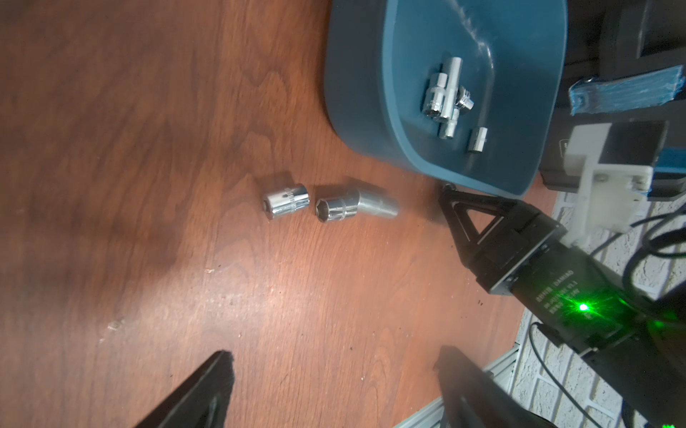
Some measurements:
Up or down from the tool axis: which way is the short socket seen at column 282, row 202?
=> up
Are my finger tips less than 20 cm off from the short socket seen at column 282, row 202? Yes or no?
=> yes
